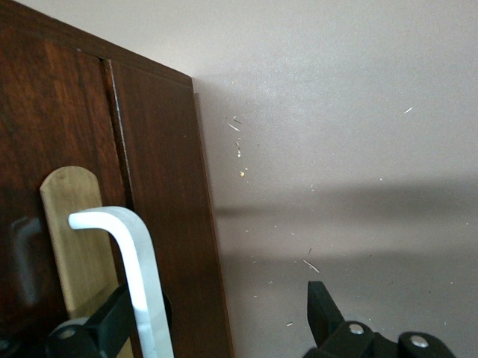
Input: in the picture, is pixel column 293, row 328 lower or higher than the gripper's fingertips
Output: lower
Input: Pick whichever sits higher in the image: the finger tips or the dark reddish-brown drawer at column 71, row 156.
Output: the dark reddish-brown drawer at column 71, row 156
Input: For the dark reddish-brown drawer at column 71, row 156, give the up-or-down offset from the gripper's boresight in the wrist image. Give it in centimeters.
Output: 7.6 centimetres up
